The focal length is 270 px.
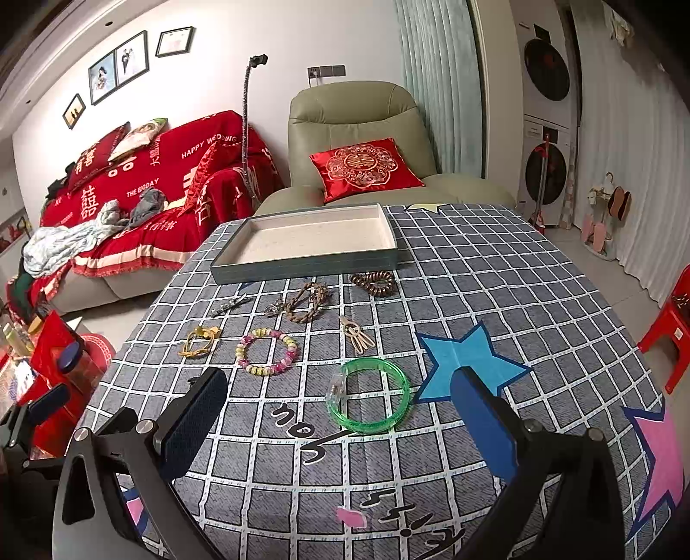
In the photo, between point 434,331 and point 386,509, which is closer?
point 386,509

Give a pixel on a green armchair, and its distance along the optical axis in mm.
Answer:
(358,129), 1185 mm

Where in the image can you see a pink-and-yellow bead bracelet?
(266,350)

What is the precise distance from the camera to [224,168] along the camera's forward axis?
1.064 meters

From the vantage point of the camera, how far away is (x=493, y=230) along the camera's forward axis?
1.525 feet

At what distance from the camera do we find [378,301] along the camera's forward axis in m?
0.329

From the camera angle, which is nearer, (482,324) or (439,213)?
(482,324)

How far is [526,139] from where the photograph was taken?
1.180 meters

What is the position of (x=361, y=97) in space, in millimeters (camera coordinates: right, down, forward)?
(125, -1051, 1126)

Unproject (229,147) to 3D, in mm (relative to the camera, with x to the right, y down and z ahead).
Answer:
(-537, -726, 1090)

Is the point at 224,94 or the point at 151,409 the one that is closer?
the point at 151,409

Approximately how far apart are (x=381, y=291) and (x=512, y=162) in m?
1.339

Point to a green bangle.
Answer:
(368,401)

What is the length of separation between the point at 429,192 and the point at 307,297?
77.2 centimetres

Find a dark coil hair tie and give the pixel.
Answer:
(373, 283)

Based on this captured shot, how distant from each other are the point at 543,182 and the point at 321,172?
133.2 centimetres

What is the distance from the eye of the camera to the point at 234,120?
1321 millimetres

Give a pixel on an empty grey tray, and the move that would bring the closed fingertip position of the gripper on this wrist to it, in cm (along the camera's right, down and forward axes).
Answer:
(302, 269), offset (-5.2, -7.2, 25.2)

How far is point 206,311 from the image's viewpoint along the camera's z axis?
352 millimetres

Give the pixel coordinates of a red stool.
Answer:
[673,319]

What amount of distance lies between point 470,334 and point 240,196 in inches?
38.21

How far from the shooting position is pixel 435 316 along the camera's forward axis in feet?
0.966

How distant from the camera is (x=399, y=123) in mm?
1180
